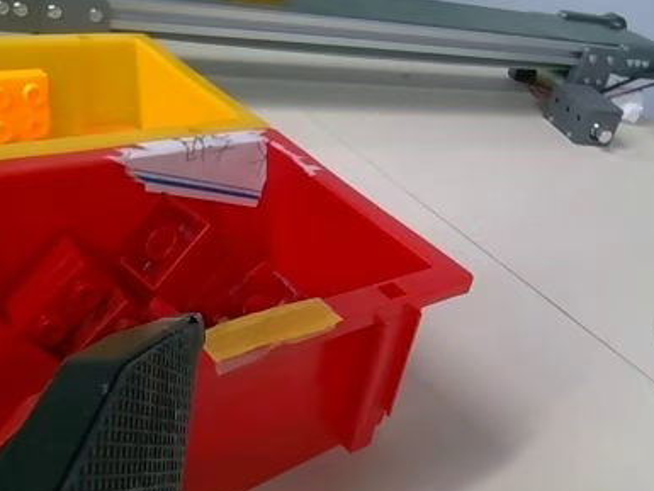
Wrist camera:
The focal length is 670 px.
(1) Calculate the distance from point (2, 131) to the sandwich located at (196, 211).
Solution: Not found
(2) Can you see the paper label?
Solution: Yes
(3) I want to know how far point (48, 439) is from the camera.
Solution: Approximately 2.6in
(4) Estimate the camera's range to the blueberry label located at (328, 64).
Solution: No blueberry label in view
